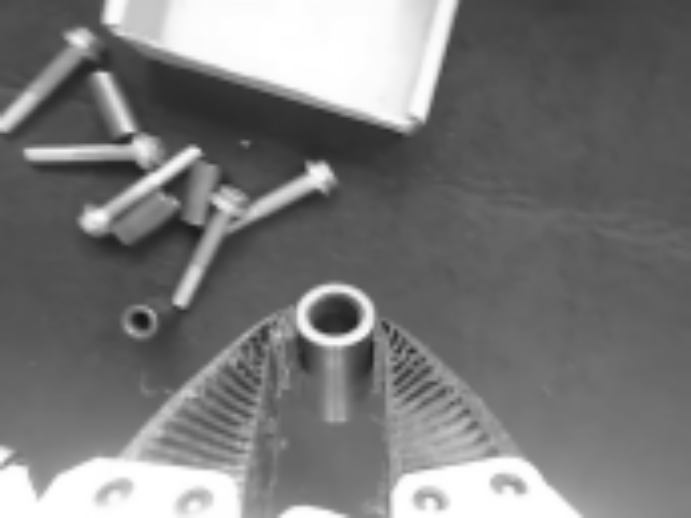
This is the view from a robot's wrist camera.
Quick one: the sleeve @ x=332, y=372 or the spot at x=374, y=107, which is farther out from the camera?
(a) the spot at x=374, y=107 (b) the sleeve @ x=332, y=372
(a)
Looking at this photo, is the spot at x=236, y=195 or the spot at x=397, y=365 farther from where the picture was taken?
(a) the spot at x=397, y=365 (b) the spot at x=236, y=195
(b)
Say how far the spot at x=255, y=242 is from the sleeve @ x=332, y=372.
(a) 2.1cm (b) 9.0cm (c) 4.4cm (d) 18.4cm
(d)
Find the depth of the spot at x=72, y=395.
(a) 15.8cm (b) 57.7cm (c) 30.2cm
(c)
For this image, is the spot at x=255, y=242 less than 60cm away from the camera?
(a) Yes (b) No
(a)
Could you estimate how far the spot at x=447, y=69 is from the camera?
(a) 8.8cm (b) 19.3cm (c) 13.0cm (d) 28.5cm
(d)
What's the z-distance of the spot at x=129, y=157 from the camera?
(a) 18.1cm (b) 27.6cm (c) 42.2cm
(b)
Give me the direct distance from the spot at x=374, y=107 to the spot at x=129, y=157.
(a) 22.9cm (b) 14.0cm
(b)
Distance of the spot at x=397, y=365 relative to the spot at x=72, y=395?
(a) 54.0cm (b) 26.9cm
(b)
